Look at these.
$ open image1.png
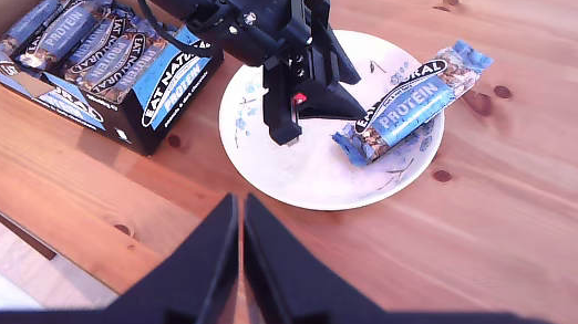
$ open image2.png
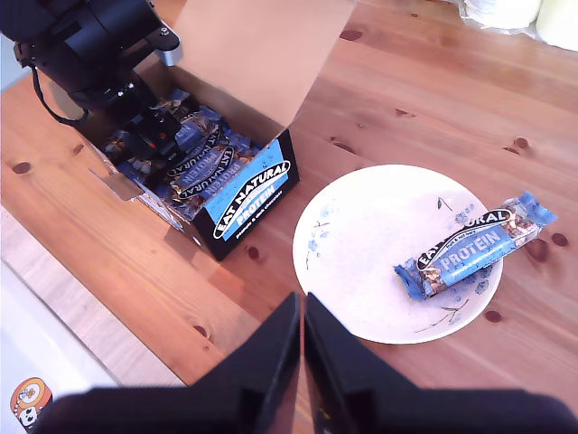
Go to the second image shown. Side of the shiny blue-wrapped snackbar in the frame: right.
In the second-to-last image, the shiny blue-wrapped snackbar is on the right.
